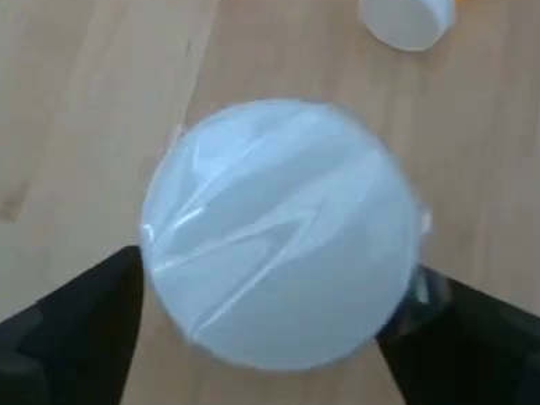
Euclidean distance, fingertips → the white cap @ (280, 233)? Around 4.2 cm
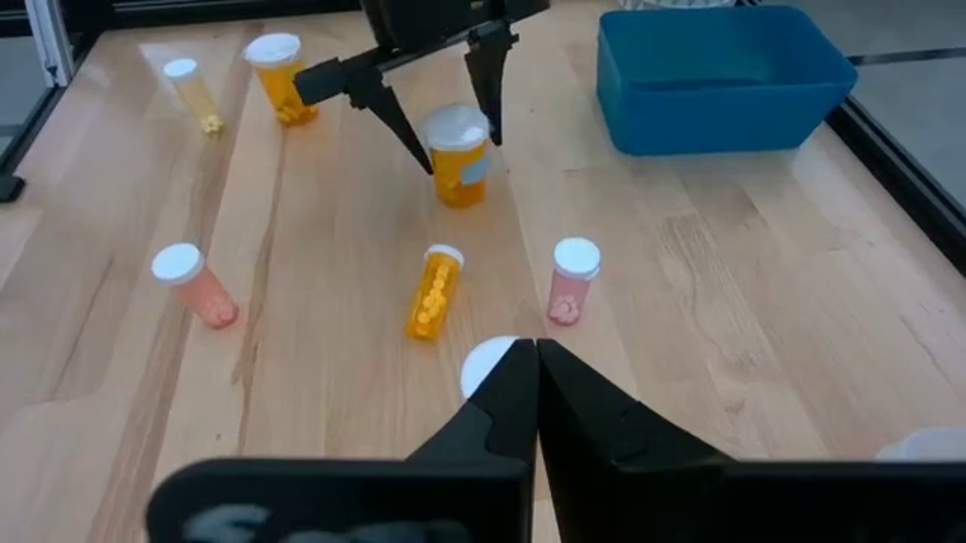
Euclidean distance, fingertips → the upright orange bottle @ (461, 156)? Around 25.3 cm
